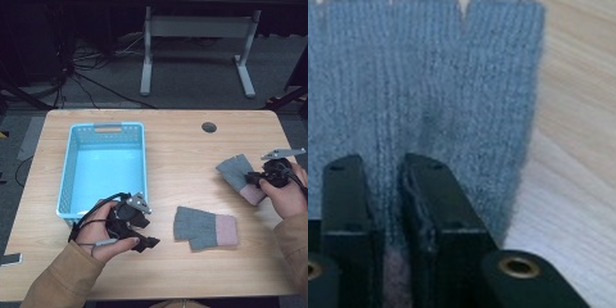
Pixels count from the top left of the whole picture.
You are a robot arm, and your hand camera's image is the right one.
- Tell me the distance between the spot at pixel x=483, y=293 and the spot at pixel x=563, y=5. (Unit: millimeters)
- 186 mm
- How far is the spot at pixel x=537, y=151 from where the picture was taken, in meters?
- 0.192 m
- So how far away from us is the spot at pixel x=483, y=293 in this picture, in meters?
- 0.070 m
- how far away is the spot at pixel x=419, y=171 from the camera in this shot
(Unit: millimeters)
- 96 mm
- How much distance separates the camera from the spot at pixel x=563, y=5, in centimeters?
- 22.9 cm
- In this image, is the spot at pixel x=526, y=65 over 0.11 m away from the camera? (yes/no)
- yes
